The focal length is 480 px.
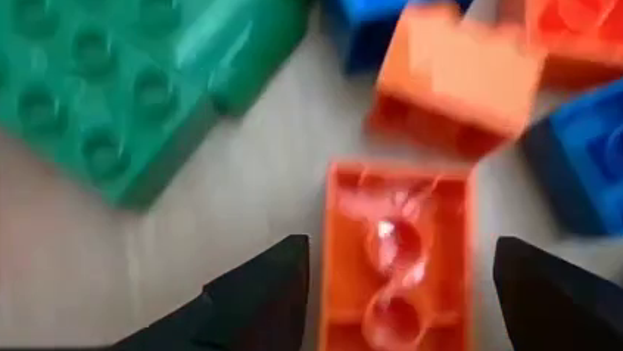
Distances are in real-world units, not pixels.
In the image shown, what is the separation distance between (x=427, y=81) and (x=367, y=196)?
0.028 metres

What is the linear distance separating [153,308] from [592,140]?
0.110m

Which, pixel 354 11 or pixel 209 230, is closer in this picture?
pixel 354 11

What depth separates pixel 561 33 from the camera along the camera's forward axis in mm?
108

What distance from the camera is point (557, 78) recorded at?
0.119 m

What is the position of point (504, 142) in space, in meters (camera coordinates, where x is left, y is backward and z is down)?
(-0.041, -0.096, -0.007)

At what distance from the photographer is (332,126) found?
12.5 centimetres

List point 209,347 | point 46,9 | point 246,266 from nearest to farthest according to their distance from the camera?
point 209,347
point 246,266
point 46,9

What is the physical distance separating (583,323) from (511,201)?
0.057 metres

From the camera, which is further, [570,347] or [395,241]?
[395,241]

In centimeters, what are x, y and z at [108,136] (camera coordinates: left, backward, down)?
(4.2, -10.3, -0.8)

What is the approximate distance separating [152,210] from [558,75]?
109 millimetres

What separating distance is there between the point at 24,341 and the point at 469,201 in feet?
0.344

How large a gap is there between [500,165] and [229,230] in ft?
0.239

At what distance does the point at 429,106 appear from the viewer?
93 mm

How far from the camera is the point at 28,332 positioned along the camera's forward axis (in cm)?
11.6

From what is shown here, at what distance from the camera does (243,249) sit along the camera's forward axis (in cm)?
11.9

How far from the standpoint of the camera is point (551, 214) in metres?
0.121

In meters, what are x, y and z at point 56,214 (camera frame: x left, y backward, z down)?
(0.060, -0.120, 0.009)

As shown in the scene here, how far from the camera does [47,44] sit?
10.6 centimetres

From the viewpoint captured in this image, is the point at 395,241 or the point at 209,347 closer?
the point at 209,347

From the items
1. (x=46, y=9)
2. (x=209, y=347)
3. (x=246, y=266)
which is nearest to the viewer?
(x=209, y=347)

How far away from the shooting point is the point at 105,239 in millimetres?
120
